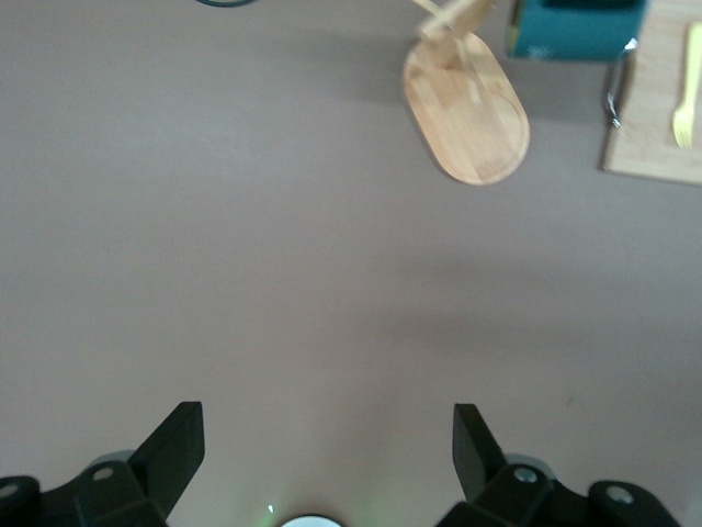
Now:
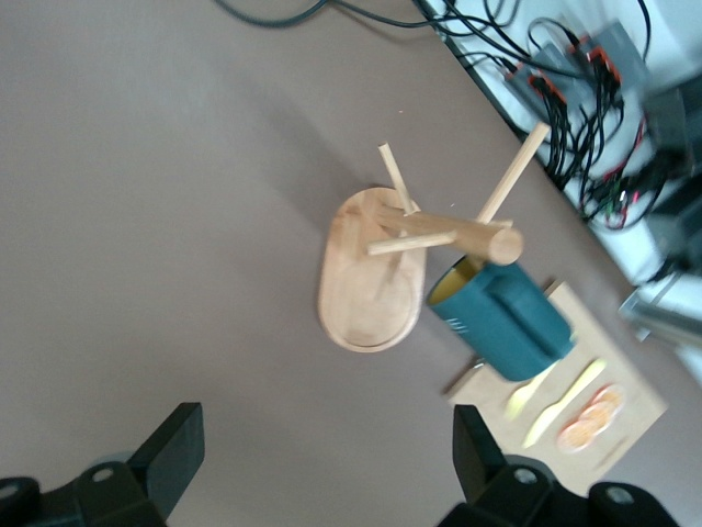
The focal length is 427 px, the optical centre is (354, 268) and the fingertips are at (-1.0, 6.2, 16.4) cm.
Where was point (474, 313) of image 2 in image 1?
[545, 27]
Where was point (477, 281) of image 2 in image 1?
[528, 5]
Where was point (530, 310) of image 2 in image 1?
out of view
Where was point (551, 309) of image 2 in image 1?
out of view
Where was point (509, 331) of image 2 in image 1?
[587, 16]
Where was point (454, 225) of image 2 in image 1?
out of view
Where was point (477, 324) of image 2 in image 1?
[554, 33]
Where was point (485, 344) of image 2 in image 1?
[576, 46]
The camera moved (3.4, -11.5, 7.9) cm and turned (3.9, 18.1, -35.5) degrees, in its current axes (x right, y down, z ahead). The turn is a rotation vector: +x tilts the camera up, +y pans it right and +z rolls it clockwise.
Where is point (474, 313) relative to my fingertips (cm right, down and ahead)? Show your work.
Same point in image 1: (545, 27)
Lens distortion: small
Without the rotation = (545, 27) rotated by (-3.9, -18.1, 35.5) degrees = (482, 183)
Shift in y = 183 − 313 = -130 px
Pixels from centre = 183 − 268 = -85 px
Depth = (focal length × move down − pixels from centre × move ahead) ÷ shift = (427 × (-11.5) − (-85) × 7.9) ÷ (-130) = (-4910.5 − (-671.5)) ÷ (-130) = -4239 ÷ (-130) = 32.6 cm
Right of the camera = (x − centre x) × depth ÷ focal length = (474 − 354) × 32.6 ÷ 427 = 9.2 cm
Down from the camera = (y − centre y) × depth ÷ focal length = (313 − 268) × 32.6 ÷ 427 = 3.4 cm
From the fingertips = (right, down, depth) − fingertips = (9.2, 3.4, 32.6) − (-1.0, 6.2, 16.4) = (10.2, -2.8, 16.2) cm
Between the fingers? no
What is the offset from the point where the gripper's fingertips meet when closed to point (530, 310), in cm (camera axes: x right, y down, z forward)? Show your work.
Same point in image 1: out of view, so can't triangulate
Depth ≈ 31.0 cm
Right of the camera = (x − centre x) × depth ÷ focal length = (530 − 354) × 31.0 ÷ 427 = 12.8 cm
Down from the camera = (y − centre y) × depth ÷ focal length = (310 − 268) × 31.0 ÷ 427 = 3.0 cm
From the fingertips = (right, down, depth) − fingertips = (12.8, 3.0, 31.0) − (-1.0, 6.2, 16.4) = (13.8, -3.2, 14.6) cm
Between the fingers? no
